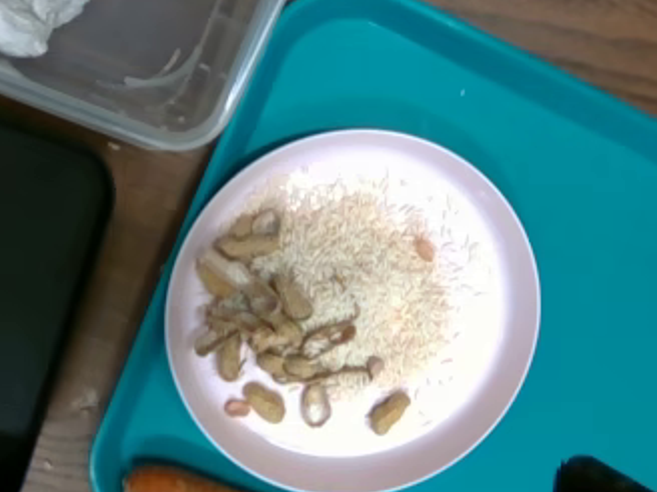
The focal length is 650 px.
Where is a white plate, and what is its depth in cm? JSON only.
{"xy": [367, 467], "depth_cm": 34.3}
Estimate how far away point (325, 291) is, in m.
0.317
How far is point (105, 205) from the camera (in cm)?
31.4
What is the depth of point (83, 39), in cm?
29.9
